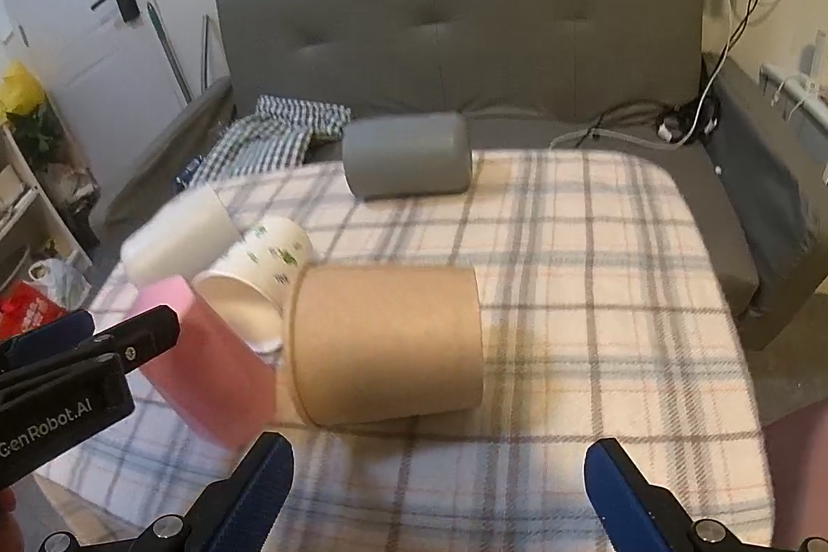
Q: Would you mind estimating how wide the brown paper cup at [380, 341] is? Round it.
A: Around 9 centimetres.
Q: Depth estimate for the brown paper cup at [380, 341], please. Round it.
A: Around 18 centimetres.
